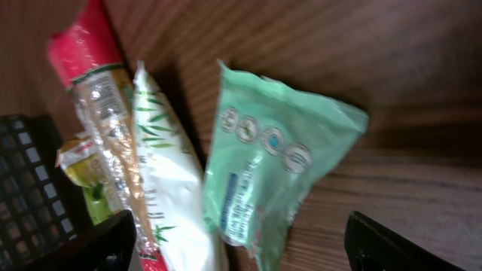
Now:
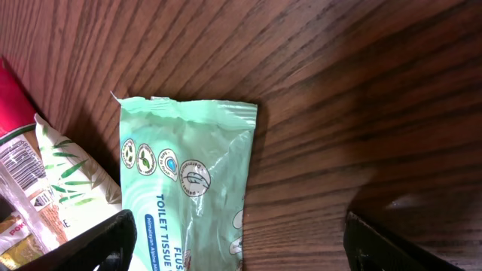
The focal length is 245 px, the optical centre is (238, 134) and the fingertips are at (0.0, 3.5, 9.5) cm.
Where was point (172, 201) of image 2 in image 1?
[260, 170]
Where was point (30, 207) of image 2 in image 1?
[104, 135]
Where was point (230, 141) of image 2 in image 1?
[338, 137]
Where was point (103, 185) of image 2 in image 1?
[180, 136]
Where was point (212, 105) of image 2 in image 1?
[327, 102]
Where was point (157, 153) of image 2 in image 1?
[263, 128]
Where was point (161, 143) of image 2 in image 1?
[268, 120]
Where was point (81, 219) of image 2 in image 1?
[157, 159]
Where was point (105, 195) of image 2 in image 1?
[180, 144]
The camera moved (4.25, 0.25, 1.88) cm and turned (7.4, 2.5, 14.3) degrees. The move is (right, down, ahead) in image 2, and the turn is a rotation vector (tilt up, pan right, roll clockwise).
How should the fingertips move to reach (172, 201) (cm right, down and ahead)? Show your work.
Match in image 1: (260, 170)
Lens distortion: small
With the camera's turn undone = (260, 170) rotated by (-7.4, -2.5, -14.3) degrees = (262, 197)
Shift in x = 262 − 172 = 90 px
Pixels from centre = 262 − 238 = 24 px
Depth = (focal length × move right − pixels from centre × move ahead) / shift = (245 × 4.25 − 24 × 1.88) / 90 = (1041.25 − 45.12) / 90 = 996.13 / 90 = 11.1 cm
Right of the camera = (x − centre x) × depth / focal length = (172 − 238) × 11.1 / 245 = -3.0 cm
Down from the camera = (y − centre y) × depth / focal length = (201 − 134) × 11.1 / 245 = 3.0 cm
Offset = (right, down, depth) − fingertips = (-3.0, 3.0, 11.1) − (0.0, 3.5, 9.5) = (-3.0, -0.5, 1.6) cm
Between the fingers? no
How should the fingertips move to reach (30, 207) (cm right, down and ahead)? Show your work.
Match in image 1: (104, 135)
Lens distortion: small
With the camera's turn undone = (104, 135) rotated by (-7.4, -2.5, -14.3) degrees = (96, 203)
Shift in x = 96 − 30 = 66 px
Pixels from centre = 96 − 238 = -142 px
Depth = (focal length × move right − pixels from centre × move ahead) / shift = (245 × 4.25 − (-142) × 1.88) / 66 = (1041.25 − (-266.96)) / 66 = 1308.21 / 66 = 19.8 cm
Right of the camera ≈ -17.1 cm
Down from the camera ≈ 6.0 cm
Offset = (right, down, depth) − fingertips = (-17.1, 6.0, 19.8) − (0.0, 3.5, 9.5) = (-17.1, 2.5, 10.3) cm
Between the fingers? no
